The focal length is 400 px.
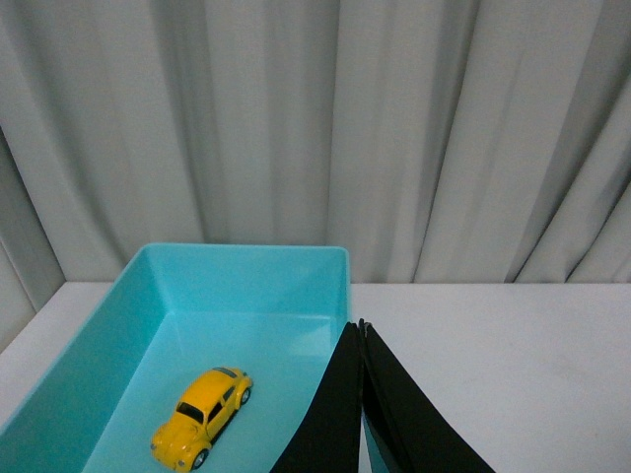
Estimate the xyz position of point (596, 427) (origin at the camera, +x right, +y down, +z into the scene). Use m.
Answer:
(0.277, 0.182, 0.383)

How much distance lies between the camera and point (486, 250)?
0.523 m

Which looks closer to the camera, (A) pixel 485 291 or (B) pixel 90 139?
(B) pixel 90 139

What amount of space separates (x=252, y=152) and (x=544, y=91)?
0.311m

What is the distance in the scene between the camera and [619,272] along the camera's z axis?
0.548m

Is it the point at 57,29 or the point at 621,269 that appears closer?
the point at 57,29

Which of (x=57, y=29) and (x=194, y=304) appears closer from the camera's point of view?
(x=57, y=29)

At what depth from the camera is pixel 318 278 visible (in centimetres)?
46.7

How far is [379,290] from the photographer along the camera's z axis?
1.815 ft

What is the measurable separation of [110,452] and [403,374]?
376 mm

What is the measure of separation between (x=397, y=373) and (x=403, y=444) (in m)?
0.017

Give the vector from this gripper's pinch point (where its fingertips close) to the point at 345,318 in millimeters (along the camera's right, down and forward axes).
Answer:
(21, 54, 284)

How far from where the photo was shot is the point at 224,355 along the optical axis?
0.450 metres

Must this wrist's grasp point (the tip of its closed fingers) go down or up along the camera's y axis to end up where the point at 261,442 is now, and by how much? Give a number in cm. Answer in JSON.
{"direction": "down", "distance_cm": 16.3}

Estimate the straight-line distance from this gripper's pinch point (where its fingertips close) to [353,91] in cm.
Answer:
34.6

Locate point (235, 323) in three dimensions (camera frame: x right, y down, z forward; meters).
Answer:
(-0.100, 0.102, 0.492)

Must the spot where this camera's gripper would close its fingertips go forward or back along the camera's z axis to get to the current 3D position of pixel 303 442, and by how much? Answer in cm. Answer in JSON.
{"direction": "back", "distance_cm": 3.9}

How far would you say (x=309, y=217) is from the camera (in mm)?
501

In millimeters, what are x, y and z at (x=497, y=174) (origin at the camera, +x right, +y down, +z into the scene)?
(209, -77, 450)

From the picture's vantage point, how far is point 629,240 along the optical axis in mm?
506

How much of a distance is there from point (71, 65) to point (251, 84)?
187 millimetres

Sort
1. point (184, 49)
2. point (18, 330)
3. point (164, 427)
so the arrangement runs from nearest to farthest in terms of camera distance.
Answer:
point (164, 427) < point (184, 49) < point (18, 330)

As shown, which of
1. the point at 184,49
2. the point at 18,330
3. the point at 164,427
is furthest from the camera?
the point at 18,330

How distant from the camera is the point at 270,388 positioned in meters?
0.410

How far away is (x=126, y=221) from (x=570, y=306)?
1.973 feet

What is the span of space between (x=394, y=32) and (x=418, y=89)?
0.061 m

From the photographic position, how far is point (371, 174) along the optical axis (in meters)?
0.457
